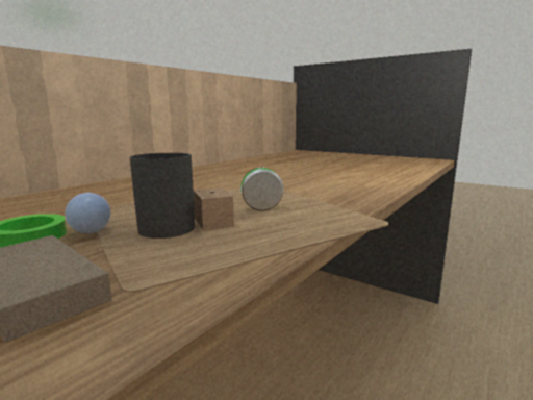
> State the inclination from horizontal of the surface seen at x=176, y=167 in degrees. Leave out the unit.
90
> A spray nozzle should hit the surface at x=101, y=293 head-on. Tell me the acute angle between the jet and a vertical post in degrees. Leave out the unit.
90
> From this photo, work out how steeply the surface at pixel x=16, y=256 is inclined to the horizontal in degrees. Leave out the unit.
0
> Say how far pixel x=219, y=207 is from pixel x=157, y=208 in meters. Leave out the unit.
0.101
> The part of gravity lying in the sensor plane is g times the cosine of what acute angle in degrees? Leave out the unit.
14
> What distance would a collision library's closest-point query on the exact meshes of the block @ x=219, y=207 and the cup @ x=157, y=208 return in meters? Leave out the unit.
0.007
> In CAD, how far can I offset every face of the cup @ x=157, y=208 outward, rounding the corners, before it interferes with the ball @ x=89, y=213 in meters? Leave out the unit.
0.042
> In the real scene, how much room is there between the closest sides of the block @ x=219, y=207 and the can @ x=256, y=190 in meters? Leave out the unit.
0.043
